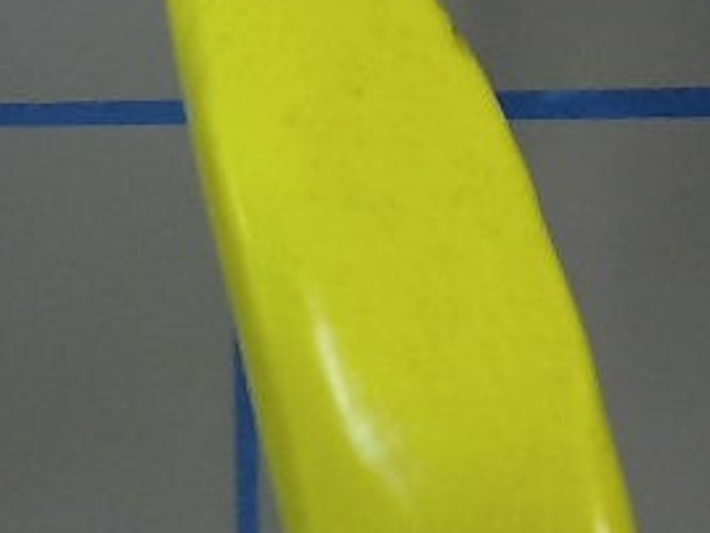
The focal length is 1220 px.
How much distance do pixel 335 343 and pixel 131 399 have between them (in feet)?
1.23

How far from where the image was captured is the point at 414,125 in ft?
0.48

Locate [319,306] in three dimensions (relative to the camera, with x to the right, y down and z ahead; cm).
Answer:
(-0.4, 0.4, 13.7)

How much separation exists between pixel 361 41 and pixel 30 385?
40.1 centimetres

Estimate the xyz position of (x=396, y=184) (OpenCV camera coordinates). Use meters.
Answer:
(0.005, -0.010, 0.144)

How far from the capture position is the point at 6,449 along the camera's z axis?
53.1 cm

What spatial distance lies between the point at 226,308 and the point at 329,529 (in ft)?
1.12

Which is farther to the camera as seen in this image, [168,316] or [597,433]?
[168,316]

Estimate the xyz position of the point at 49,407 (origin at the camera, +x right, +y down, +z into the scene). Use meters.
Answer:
(-0.126, 0.057, 0.518)

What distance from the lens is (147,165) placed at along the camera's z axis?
0.48 m

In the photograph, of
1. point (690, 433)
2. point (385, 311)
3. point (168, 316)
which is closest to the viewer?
point (385, 311)

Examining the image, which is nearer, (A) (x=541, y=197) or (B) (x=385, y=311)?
(B) (x=385, y=311)

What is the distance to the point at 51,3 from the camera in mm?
497

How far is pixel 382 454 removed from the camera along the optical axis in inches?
5.17

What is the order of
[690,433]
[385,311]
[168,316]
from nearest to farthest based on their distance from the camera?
[385,311] → [690,433] → [168,316]

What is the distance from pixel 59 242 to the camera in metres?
0.51

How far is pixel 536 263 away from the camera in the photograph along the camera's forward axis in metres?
0.14

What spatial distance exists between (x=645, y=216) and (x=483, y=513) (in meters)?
0.28

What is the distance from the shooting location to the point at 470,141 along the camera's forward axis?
0.490 ft

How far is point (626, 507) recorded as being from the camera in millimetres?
139

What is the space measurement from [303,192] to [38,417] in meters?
0.40

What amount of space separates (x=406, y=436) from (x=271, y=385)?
0.058ft
